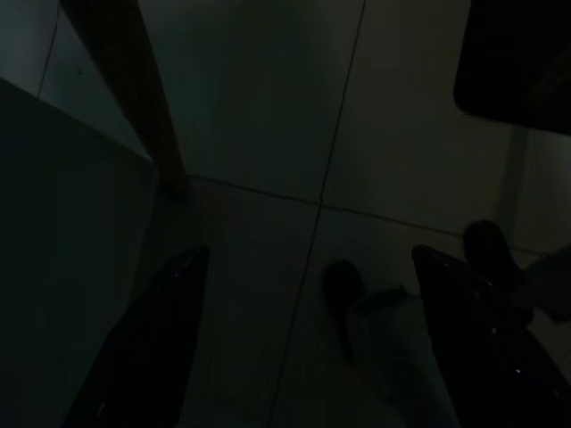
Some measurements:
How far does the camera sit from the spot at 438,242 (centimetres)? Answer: 63.2 centimeters
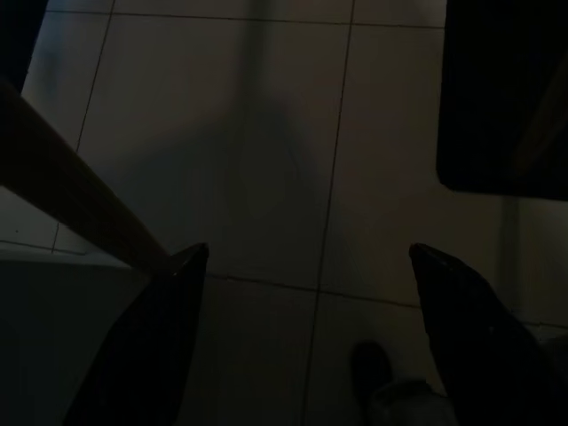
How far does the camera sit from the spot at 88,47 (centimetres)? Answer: 83.8 centimeters
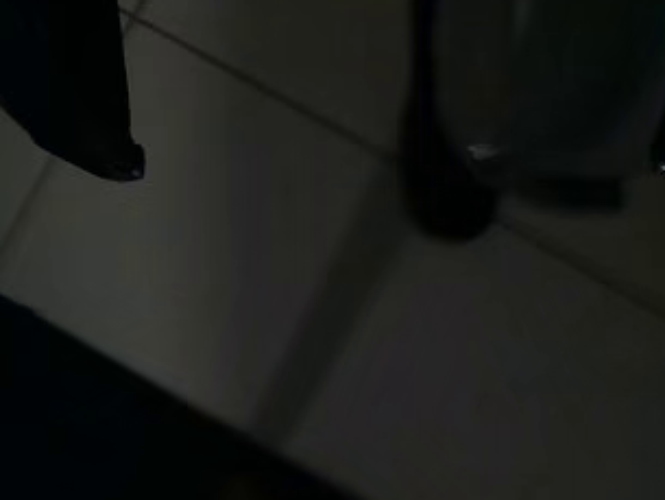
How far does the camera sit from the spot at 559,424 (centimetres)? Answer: 62.4 centimeters
